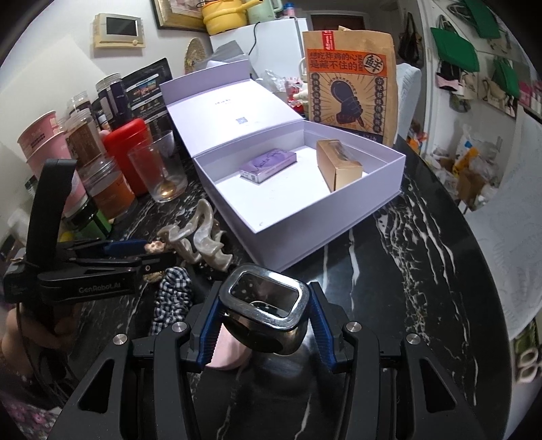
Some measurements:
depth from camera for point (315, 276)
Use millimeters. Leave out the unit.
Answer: 187
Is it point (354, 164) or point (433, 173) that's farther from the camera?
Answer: point (433, 173)
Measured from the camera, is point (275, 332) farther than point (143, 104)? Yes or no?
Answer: No
